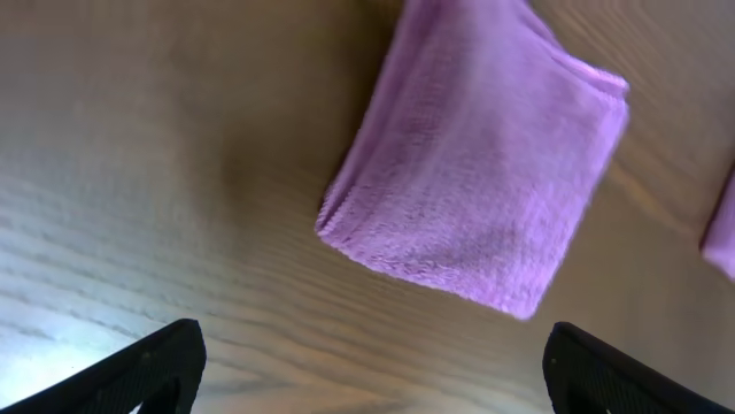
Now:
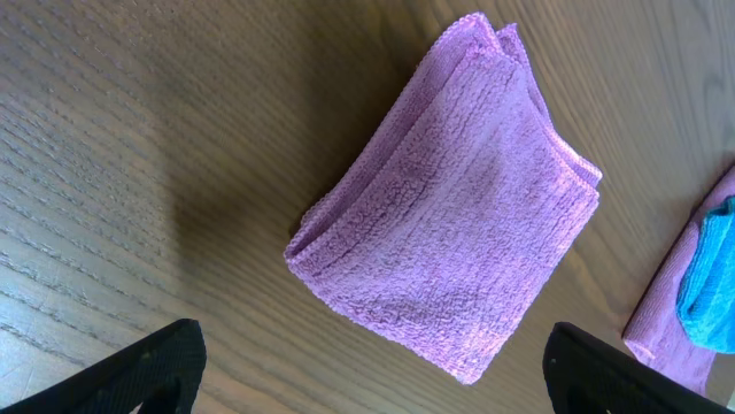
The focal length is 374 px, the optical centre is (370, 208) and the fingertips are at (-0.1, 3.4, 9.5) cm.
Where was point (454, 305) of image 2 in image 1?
[490, 245]
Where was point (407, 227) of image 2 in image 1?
[423, 181]
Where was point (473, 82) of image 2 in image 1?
[455, 25]
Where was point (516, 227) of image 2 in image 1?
[540, 157]
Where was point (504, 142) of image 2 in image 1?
[506, 76]
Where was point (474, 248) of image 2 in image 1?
[501, 188]
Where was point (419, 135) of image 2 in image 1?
[412, 92]
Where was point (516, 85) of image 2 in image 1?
[503, 16]
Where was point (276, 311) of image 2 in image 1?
[324, 280]
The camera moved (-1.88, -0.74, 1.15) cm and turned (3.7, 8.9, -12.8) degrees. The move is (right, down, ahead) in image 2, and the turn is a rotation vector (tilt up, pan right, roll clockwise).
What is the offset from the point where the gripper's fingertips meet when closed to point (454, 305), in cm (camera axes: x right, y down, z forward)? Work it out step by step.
Same point in image 1: (490, 245)
Lens distortion: small
Corrected for the turn = (490, 245) rotated by (-3.7, -8.9, 12.8) degrees = (416, 287)
Disparity in x = 416 - 454 = -38 px
Pixels from centre = 416 - 370 = 46 px
Depth = (focal length * move right - pixels from centre * move ahead) / disparity = (374 * (-1.88) - 46 * 1.15) / (-38) = (-703.12 - 52.9) / (-38) = -756.02 / (-38) = 19.9 cm
Right of the camera = (x - centre x) * depth / focal length = (454 - 370) * 19.9 / 374 = 4.5 cm
Down from the camera = (y - centre y) * depth / focal length = (305 - 208) * 19.9 / 374 = 5.2 cm
From the fingertips = (right, down, depth) - fingertips = (4.5, 5.2, 19.9) - (-0.1, 3.4, 9.5) = (4.6, 1.8, 10.4) cm
Between the fingers? no
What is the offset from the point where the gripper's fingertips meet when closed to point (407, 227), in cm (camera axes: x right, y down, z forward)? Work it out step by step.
Same point in image 1: (423, 181)
Lens distortion: small
Corrected for the turn = (423, 181) rotated by (-3.7, -8.9, 12.8) degrees = (367, 211)
Disparity in x = 367 - 407 = -40 px
Pixels from centre = 367 - 370 = -3 px
Depth = (focal length * move right - pixels from centre * move ahead) / disparity = (374 * (-1.88) - (-3) * 1.15) / (-40) = (-703.12 - (-3.45)) / (-40) = -699.67 / (-40) = 17.5 cm
Right of the camera = (x - centre x) * depth / focal length = (407 - 370) * 17.5 / 374 = 1.7 cm
Down from the camera = (y - centre y) * depth / focal length = (227 - 208) * 17.5 / 374 = 0.9 cm
From the fingertips = (right, down, depth) - fingertips = (1.7, 0.9, 17.5) - (-0.1, 3.4, 9.5) = (1.8, -2.5, 8.0) cm
Between the fingers? no
